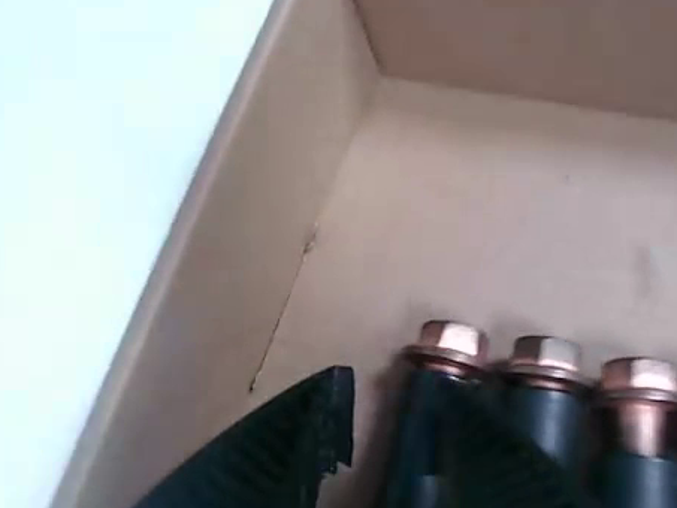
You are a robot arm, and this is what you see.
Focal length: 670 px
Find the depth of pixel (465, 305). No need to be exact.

roughly 17 centimetres

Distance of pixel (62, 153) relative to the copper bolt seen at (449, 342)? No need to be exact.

roughly 15 centimetres

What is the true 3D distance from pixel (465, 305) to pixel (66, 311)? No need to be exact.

roughly 11 centimetres

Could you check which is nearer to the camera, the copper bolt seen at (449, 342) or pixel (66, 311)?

the copper bolt seen at (449, 342)

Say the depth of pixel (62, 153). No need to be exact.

roughly 23 centimetres

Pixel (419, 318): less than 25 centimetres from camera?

yes

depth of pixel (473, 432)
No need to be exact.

roughly 11 centimetres

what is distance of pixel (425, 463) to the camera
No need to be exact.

roughly 13 centimetres

